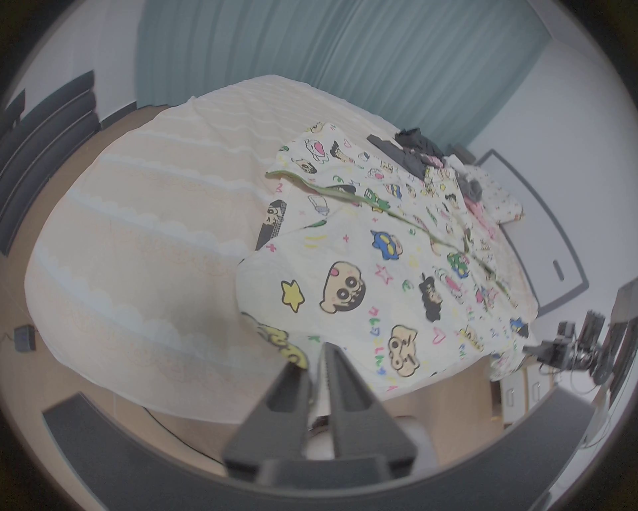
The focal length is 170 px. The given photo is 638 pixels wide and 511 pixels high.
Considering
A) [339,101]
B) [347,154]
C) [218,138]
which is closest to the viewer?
[218,138]

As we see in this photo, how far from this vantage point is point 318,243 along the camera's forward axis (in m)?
0.143

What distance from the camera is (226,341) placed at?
0.317 feet

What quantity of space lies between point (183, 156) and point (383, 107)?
1.672 m

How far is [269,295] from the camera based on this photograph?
10.7 cm

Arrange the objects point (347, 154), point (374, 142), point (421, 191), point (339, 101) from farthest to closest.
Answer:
point (339, 101) > point (374, 142) > point (421, 191) > point (347, 154)

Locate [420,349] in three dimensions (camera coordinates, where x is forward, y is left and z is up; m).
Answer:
(0.135, -0.096, -0.089)

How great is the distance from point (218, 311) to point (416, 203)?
1.255ft

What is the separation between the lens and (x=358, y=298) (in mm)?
134

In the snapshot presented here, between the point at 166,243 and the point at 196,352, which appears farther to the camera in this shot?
the point at 166,243

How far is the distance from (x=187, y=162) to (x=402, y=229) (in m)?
0.294

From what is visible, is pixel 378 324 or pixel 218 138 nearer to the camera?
pixel 378 324

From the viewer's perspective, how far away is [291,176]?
20.4cm

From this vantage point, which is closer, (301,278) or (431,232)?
(301,278)

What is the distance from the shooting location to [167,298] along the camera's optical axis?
94 mm

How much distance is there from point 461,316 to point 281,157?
338mm

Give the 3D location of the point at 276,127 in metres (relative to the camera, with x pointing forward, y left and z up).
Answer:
(0.286, 0.082, 0.250)

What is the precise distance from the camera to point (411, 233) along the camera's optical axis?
0.234 meters

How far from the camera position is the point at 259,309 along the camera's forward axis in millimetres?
102

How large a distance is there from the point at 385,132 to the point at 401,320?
0.840 m

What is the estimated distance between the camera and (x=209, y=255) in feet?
0.400

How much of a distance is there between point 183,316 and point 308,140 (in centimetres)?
31.6

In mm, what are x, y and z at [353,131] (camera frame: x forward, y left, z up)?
(467, -113, 392)
